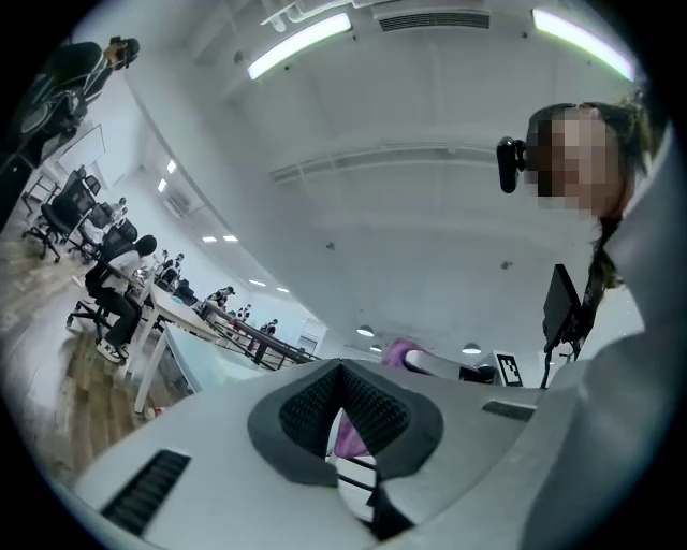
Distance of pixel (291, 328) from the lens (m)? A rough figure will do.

6.83 metres from the camera.

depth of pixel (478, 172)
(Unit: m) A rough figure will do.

Around 1.82 metres.

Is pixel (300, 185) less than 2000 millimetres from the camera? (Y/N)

N

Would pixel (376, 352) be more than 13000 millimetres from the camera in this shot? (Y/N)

N

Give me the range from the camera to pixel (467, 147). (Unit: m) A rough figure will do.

It's roughly 1.47 metres from the lens.

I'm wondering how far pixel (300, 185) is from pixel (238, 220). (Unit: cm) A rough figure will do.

About 146 centimetres.

